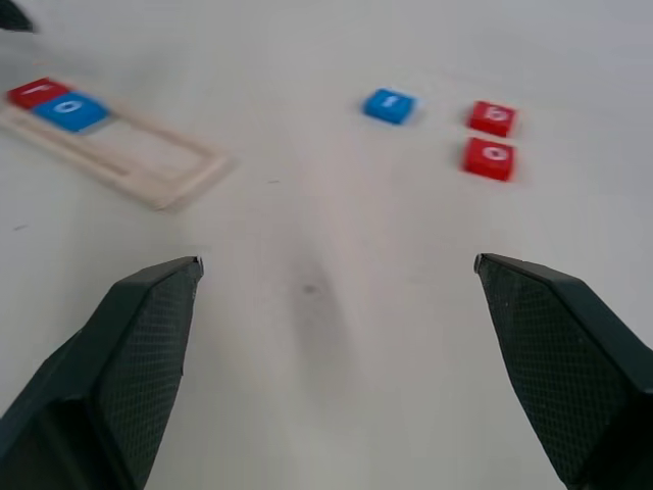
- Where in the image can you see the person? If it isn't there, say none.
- none
- Locate the tray and estimate the distance from the camera (metres). If it isn't there, say none.
- column 121, row 149, 0.272 metres
